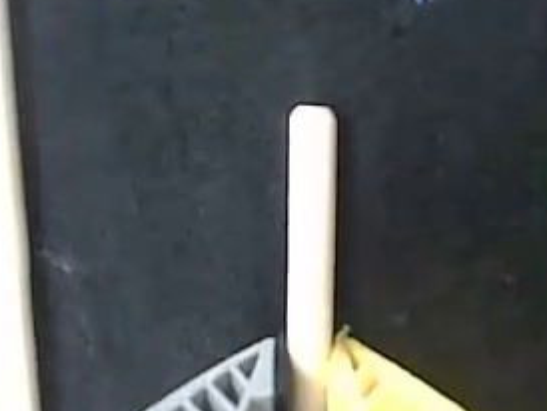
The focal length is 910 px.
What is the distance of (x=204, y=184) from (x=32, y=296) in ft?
0.122

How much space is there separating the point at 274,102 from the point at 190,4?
0.062ft

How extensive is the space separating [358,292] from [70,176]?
0.050 metres

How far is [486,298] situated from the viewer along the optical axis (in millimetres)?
139

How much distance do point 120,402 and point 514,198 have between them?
0.246 feet

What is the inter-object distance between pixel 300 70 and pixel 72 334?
6.0 cm

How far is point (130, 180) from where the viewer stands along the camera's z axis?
14.6 centimetres

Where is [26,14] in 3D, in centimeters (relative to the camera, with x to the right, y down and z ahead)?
(-3.7, -2.9, 14.2)

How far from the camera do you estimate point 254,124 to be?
0.459ft

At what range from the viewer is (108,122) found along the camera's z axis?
14.4 cm

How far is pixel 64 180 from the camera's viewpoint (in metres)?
0.148

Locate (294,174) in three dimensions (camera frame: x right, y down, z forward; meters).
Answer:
(0.003, -0.005, 0.139)

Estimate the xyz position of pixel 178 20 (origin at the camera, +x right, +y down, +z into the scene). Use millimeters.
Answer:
(-14, -28, 138)

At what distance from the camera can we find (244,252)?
146 millimetres

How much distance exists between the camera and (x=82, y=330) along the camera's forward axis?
0.509ft

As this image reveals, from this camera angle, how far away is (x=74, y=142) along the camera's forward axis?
0.146m

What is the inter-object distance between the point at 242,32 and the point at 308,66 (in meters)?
0.011

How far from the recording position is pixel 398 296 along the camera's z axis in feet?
0.466
